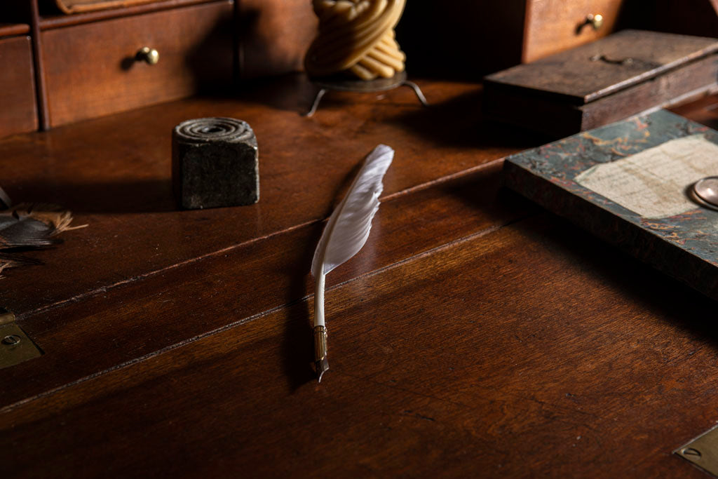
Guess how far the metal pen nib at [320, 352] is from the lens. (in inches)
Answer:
24.9 inches
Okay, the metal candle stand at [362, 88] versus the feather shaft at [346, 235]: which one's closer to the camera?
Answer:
The feather shaft
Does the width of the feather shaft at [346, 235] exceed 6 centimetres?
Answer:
No
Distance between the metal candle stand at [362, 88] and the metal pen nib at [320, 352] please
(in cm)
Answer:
36.7 centimetres
